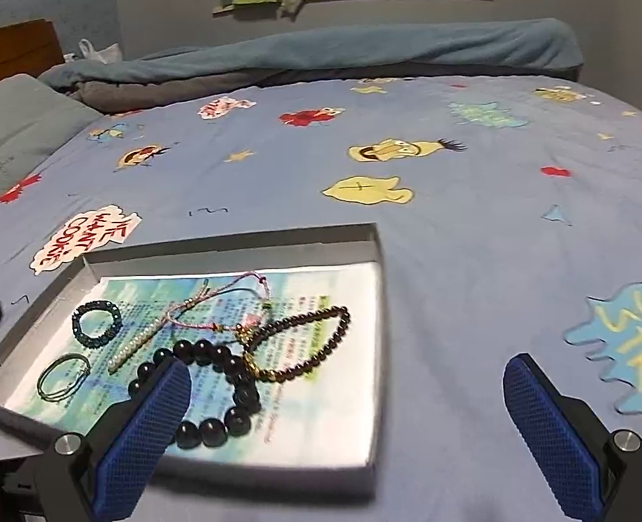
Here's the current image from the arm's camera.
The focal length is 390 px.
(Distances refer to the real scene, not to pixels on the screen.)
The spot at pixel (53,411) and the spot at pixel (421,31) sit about 119.5 centimetres from each other.
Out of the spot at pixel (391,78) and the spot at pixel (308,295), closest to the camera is the spot at pixel (308,295).
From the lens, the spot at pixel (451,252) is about 29.9 centimetres away.
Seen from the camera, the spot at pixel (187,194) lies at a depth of 49.3 centimetres.
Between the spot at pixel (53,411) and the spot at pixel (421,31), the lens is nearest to the spot at pixel (53,411).
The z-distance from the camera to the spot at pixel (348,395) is 20.3 centimetres.
